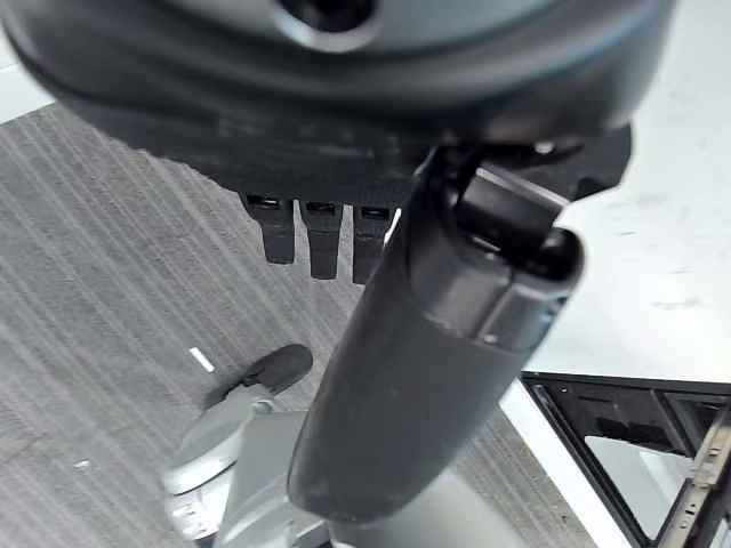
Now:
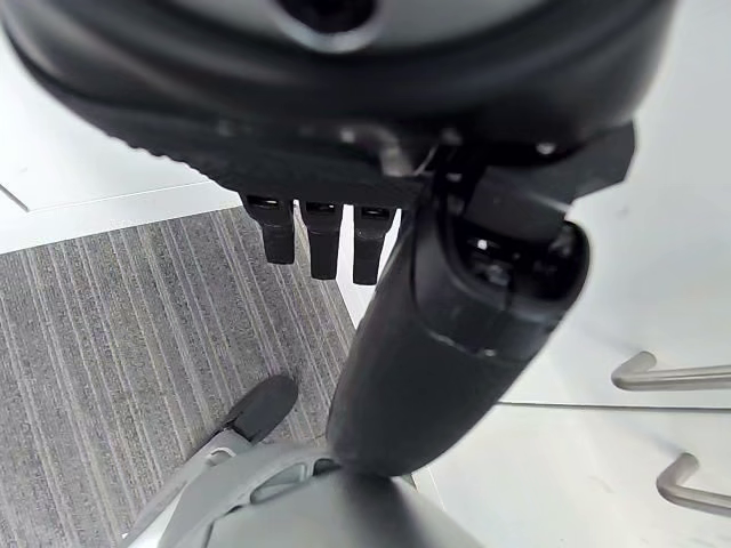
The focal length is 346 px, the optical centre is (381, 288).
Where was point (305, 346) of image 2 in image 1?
hidden
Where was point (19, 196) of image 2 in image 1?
out of view
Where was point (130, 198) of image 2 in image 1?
hidden
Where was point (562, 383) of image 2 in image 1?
hidden
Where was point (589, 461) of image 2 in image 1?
hidden
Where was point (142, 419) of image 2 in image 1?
[169, 264]
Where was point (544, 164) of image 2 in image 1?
on the gripper
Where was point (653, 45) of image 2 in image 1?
on the gripper
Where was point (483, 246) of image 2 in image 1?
moved
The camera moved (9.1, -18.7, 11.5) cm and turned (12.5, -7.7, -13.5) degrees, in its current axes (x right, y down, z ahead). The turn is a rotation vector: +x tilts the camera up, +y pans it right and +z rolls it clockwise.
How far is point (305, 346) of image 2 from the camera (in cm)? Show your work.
In image 1: hidden, so can't triangulate
Estimated depth: about 65.3 cm
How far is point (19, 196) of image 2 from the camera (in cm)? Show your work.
In image 1: out of view, so can't triangulate
Estimated depth: about 45.4 cm
